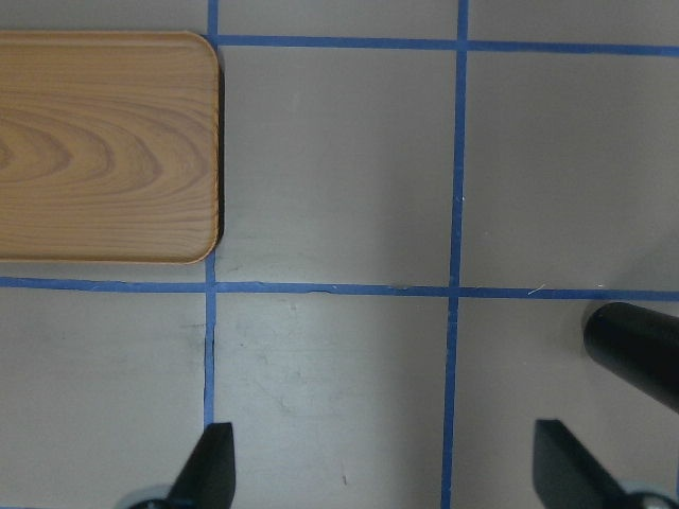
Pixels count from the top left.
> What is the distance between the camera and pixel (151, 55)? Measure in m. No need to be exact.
0.47
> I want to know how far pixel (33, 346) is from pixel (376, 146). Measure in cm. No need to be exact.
40
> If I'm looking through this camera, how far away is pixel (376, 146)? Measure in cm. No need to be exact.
48
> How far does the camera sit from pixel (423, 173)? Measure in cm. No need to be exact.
48
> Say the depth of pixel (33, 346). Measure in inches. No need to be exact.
19
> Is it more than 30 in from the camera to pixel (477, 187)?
No
